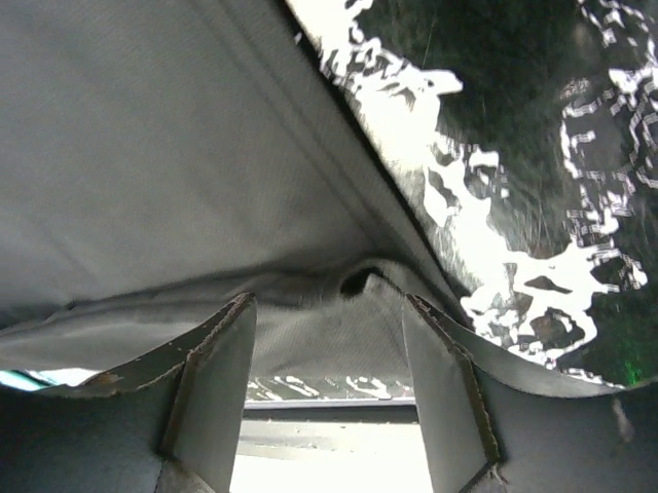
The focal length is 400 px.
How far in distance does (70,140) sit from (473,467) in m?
0.171

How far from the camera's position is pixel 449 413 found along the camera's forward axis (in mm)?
93

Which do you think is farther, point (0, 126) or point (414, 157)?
point (0, 126)

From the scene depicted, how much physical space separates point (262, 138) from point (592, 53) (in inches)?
3.55

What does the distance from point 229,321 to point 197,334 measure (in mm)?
12

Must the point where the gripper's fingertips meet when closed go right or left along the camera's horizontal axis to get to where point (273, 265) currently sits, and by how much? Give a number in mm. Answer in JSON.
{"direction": "left", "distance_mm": 25}

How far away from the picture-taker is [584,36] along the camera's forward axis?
0.281 ft

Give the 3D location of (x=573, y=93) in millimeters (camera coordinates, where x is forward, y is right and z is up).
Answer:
(95, 57, 37)

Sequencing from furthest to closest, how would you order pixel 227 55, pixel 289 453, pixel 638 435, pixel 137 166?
pixel 289 453 > pixel 137 166 > pixel 227 55 > pixel 638 435

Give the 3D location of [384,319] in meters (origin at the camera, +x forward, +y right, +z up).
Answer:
(0.178, 0.022, -0.031)

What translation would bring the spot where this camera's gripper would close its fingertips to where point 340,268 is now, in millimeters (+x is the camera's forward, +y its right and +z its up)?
(12, 5, 12)

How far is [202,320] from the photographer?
0.200 meters

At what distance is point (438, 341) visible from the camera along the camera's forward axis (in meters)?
0.102

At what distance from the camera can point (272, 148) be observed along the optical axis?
131 mm

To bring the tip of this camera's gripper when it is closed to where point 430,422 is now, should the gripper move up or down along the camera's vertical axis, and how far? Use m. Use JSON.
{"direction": "down", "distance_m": 0.028}

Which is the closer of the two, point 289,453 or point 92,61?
point 92,61

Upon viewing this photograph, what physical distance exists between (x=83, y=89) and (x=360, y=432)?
31.3 cm

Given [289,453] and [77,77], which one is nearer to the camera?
[77,77]

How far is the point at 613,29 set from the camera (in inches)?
3.29

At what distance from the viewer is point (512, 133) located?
10.6cm

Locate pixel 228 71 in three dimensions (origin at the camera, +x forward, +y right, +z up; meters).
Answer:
(0.113, -0.030, 0.051)

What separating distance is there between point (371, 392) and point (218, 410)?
18.9 centimetres

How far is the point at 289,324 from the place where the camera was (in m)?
0.200

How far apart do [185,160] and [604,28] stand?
12.7 cm

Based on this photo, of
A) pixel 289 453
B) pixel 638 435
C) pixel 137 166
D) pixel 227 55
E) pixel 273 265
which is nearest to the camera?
pixel 638 435

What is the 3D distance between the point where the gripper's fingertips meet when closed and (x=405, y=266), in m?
0.033

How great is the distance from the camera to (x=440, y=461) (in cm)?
10.1
